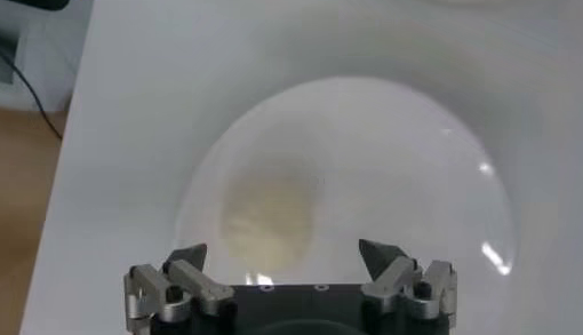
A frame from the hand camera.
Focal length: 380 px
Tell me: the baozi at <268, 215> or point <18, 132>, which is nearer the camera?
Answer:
baozi at <268, 215>
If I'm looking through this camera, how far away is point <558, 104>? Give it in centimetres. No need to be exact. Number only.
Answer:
40
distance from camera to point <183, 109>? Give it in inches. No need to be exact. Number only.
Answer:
13
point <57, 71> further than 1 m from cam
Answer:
Nope.
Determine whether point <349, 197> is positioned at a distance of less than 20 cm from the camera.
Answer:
Nope.
